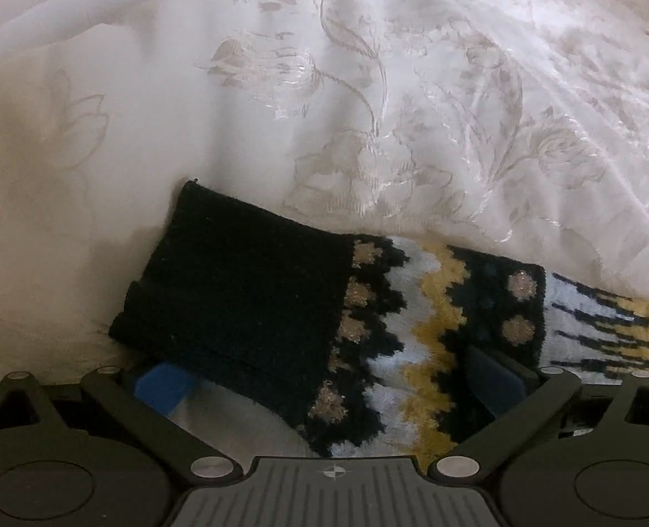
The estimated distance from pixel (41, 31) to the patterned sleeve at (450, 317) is 36 inches.
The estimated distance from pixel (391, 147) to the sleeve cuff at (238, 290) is 4 inches.
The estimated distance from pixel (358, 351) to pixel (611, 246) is 6 inches.
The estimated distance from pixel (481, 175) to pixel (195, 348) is 6 inches.
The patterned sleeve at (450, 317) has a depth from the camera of 6 inches.
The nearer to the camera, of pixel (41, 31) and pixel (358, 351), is pixel (358, 351).
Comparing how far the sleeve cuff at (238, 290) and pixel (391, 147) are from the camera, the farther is pixel (391, 147).
